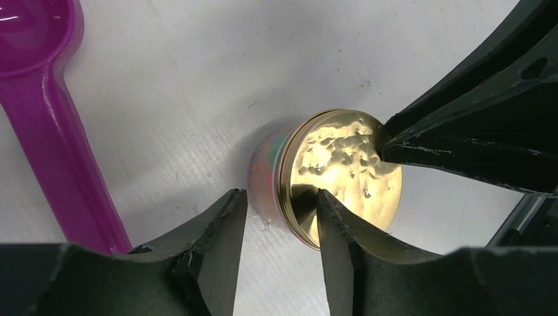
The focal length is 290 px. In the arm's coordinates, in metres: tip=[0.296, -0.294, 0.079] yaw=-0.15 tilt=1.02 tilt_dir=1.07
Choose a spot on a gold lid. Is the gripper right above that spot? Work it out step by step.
Gold lid: pixel (331, 161)
Spot straight below the gripper: (277, 196)
Error right in the picture ≈ 0.031 m
Error up in the picture ≈ 0.019 m
Picture right, in the arm's axes = (cos(yaw), sin(yaw)) = (cos(-0.15), sin(-0.15)) = (0.989, -0.149)
Picture up, in the arm's axes = (-sin(yaw), cos(yaw)) = (0.149, 0.989)
Move = error right · picture right + error up · picture up = 0.031 · (0.989, -0.149) + 0.019 · (0.149, 0.989) = (0.033, 0.014) m
Goal = tip + move = (0.296, -0.294) + (0.033, 0.014) = (0.329, -0.280) m
Distance to move = √(0.033² + 0.014²) = 0.036 m
Lined up (within 0.02 m)? 0.036 ≥ 0.02, so no
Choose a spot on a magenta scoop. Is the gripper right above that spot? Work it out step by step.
Magenta scoop: pixel (41, 23)
Spot straight below the gripper: (277, 196)
Error right in the picture ≈ -0.106 m
Error up in the picture ≈ 0.078 m
Picture right, in the arm's axes = (cos(yaw), sin(yaw)) = (cos(-0.15), sin(-0.15)) = (0.989, -0.149)
Picture up, in the arm's axes = (-sin(yaw), cos(yaw)) = (0.149, 0.989)
Move = error right · picture right + error up · picture up = -0.106 · (0.989, -0.149) + 0.078 · (0.149, 0.989) = (-0.093, 0.093) m
Goal = tip + move = (0.296, -0.294) + (-0.093, 0.093) = (0.203, -0.201) m
Distance to move = √((-0.093)² + 0.093²) = 0.132 m
Lined up (within 0.02 m)? 0.132 ≥ 0.02, so no
